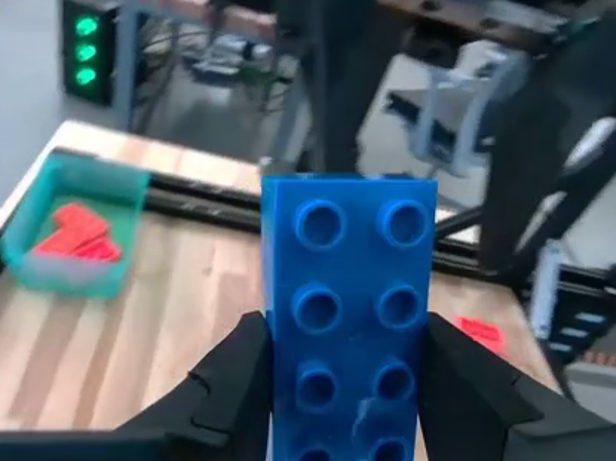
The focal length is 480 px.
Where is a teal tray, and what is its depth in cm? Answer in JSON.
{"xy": [92, 183], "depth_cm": 64.7}
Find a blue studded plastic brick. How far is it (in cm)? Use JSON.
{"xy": [346, 224], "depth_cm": 9.8}
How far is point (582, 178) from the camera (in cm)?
67.5
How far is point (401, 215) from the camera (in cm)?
10.1
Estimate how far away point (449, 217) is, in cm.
72.8
